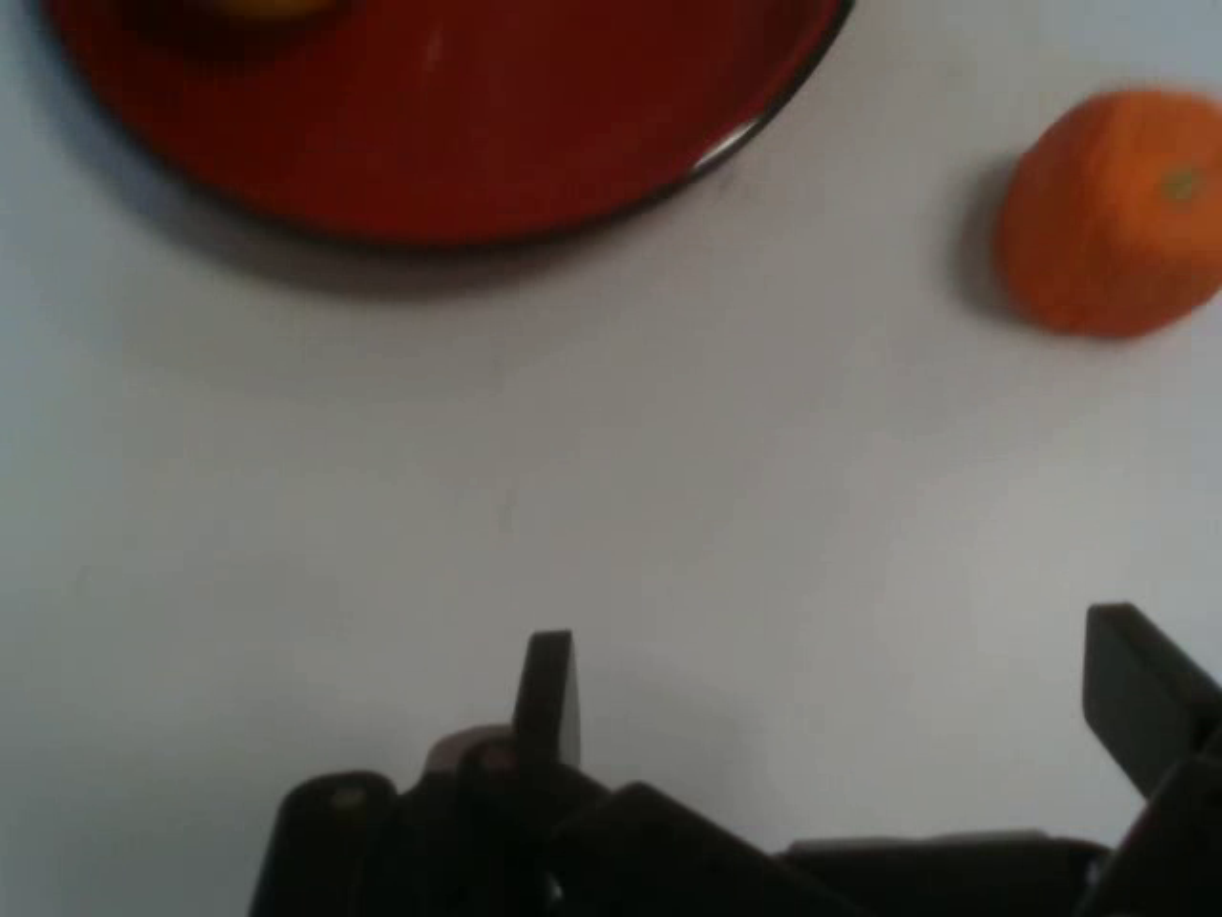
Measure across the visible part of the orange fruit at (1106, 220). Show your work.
True span ≈ 6.6 cm
Edge pixels: (1106, 92), (1106, 337)
Apparent span = 337 − 92 = 245 px
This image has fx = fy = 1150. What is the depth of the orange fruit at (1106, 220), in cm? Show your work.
Distance = focal length × true span ÷ apparent span = 1150 × 6.6 ÷ 245 = 31.0 cm
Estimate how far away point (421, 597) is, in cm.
31.0
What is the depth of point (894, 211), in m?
0.331
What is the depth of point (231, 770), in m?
0.303
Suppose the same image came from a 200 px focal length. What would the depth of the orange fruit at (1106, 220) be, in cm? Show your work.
Distance = focal length × true span ÷ apparent span = 200 × 6.6 ÷ 245 = 5.4 cm
